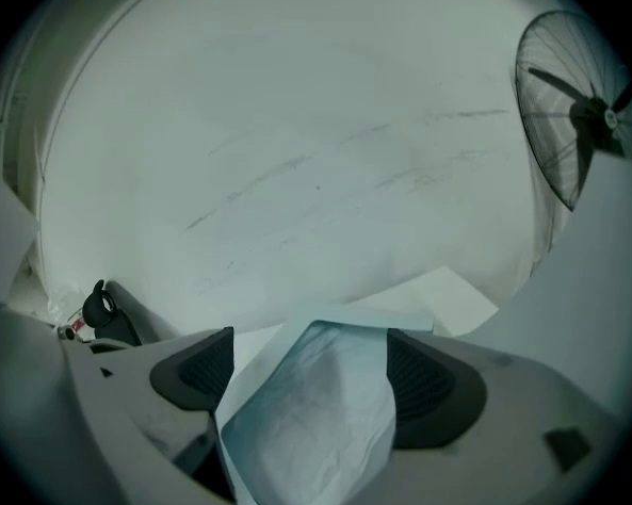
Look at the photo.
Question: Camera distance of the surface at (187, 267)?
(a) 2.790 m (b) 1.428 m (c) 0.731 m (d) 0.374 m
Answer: (d)

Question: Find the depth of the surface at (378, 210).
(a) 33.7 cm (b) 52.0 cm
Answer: (a)

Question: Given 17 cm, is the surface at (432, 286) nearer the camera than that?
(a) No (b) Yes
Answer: (a)

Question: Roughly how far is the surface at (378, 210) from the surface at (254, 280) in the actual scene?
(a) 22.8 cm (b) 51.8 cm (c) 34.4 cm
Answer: (c)

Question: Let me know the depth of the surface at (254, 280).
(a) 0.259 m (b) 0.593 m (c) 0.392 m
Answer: (c)

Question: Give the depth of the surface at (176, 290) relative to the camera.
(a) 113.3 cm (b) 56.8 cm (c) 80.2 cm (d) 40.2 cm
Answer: (d)

